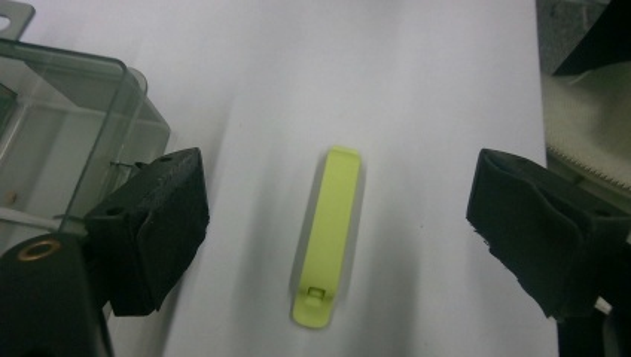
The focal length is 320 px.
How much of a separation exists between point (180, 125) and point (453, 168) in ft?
0.375

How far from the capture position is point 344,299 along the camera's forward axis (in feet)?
0.381

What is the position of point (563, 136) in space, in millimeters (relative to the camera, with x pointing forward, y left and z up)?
(198, -154, 26)

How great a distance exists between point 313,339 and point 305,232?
0.037 m

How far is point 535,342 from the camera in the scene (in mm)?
116

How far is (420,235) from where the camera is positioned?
125mm

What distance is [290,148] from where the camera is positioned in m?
0.132

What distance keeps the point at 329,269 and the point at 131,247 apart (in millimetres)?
66

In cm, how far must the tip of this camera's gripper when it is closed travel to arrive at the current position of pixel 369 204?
1.9

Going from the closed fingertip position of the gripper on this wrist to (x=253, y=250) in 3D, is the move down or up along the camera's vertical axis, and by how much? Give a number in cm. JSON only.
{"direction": "down", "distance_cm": 2.0}

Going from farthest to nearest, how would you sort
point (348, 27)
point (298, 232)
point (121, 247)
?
point (348, 27)
point (298, 232)
point (121, 247)

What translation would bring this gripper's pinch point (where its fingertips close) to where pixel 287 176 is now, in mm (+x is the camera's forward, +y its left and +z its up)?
(16, 21, 7)

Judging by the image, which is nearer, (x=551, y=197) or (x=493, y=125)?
(x=551, y=197)

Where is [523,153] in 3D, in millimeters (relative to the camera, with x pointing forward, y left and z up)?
(139, -91, 10)

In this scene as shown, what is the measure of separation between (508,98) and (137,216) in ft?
0.510

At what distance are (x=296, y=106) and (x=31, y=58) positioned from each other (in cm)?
8.9

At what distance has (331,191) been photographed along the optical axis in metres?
0.122

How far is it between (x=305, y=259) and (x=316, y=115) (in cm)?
6.1

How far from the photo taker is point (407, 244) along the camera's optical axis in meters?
0.124

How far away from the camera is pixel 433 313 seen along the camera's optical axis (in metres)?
0.117

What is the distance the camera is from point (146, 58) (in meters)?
0.140

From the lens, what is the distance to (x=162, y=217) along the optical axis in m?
0.073

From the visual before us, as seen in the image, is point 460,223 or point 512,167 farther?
point 460,223

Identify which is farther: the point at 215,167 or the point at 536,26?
the point at 536,26

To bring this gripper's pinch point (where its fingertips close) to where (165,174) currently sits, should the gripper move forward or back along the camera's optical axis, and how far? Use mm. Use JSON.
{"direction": "back", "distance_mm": 33}

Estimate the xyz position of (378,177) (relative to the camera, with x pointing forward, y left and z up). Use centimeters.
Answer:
(13.1, -2.6, 0.0)

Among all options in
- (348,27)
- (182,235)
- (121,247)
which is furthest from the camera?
(348,27)
